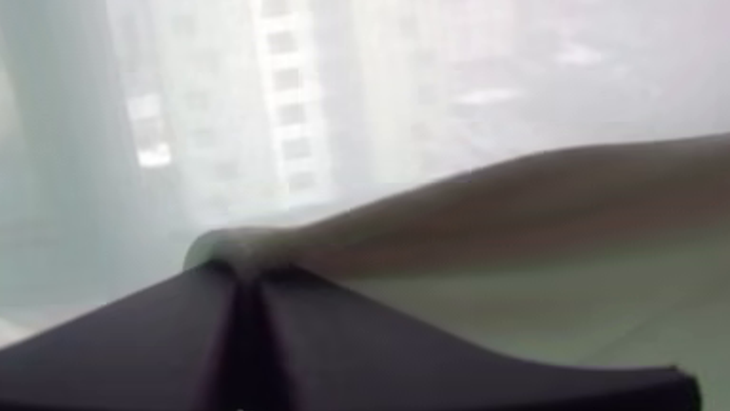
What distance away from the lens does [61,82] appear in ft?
2.38

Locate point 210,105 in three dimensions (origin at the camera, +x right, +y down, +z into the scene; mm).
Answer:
(-191, -123, 788)

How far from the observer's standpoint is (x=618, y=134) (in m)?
0.98

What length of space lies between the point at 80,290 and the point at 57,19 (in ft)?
1.21

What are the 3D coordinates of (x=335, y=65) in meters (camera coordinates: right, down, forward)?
(-0.036, -0.175, 0.813)

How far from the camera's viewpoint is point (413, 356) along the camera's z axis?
0.06 metres

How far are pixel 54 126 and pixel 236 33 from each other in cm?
25.8

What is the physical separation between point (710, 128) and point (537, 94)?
38.5 centimetres

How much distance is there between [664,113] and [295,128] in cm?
60.7

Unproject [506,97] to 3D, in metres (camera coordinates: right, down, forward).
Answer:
(0.201, -0.144, 0.898)

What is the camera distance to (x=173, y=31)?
29.21 inches

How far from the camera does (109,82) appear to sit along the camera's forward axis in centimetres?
74.2

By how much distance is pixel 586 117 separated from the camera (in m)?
0.95

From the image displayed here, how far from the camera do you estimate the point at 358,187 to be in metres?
0.89

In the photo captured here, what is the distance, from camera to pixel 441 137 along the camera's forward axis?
0.89m

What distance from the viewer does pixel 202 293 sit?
7.9 centimetres
